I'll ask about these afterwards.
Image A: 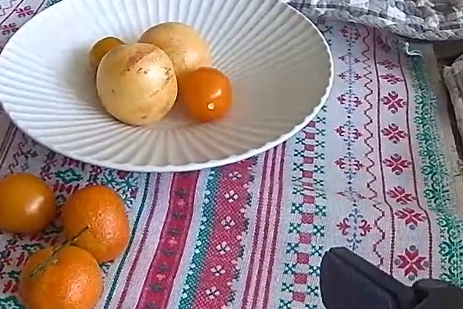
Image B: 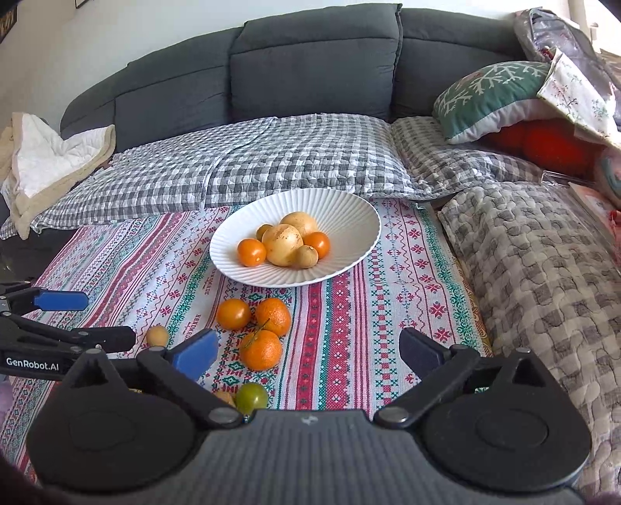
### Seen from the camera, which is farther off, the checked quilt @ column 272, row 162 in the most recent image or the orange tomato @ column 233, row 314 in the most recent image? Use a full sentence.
Of the pair the checked quilt @ column 272, row 162 in the most recent image and the orange tomato @ column 233, row 314 in the most recent image, the one farther out is the checked quilt.

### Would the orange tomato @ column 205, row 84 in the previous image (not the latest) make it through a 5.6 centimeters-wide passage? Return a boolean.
true

